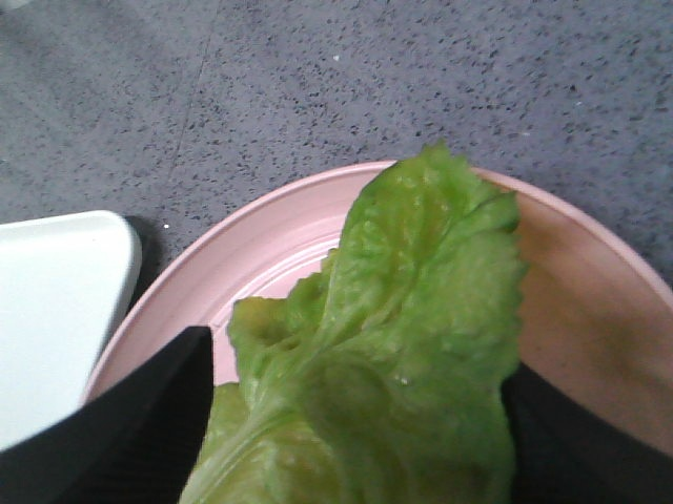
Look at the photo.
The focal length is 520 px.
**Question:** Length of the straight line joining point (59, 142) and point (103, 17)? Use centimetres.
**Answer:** 13.1 centimetres

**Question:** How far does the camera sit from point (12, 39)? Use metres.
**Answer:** 0.467 metres

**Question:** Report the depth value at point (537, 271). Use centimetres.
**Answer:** 15.9 centimetres

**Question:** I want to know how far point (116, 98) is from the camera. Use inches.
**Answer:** 13.5 inches

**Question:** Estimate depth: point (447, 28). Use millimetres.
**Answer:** 249 millimetres

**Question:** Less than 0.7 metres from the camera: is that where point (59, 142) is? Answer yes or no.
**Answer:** yes

